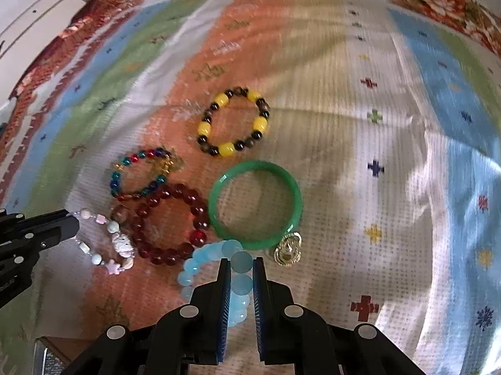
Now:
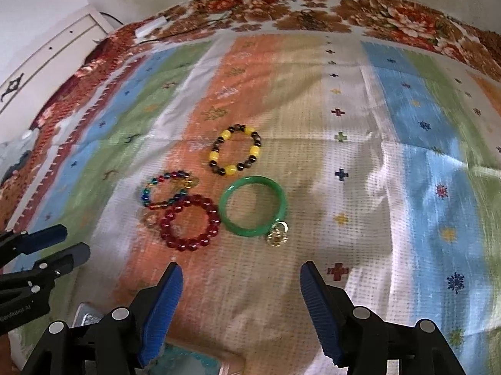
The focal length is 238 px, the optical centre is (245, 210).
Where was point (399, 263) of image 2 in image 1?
[434, 297]
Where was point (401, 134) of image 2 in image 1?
[444, 123]
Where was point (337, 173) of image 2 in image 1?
[370, 166]
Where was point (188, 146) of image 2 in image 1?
[172, 114]
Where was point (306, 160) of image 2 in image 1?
[330, 143]
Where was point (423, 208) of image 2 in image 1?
[464, 223]
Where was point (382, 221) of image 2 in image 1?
[422, 240]
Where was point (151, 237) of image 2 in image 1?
[121, 241]
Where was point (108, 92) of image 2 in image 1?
[89, 51]
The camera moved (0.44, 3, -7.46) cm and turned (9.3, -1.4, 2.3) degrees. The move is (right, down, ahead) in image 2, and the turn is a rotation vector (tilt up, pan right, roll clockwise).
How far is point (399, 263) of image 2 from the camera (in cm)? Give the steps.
In image 1: (434, 297)
Lens distortion: too large to triangulate
Estimated depth ≈ 18.8 cm
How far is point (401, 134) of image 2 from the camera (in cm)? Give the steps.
In image 1: (444, 123)
Lens distortion: too large to triangulate
Estimated depth ≈ 25.9 cm
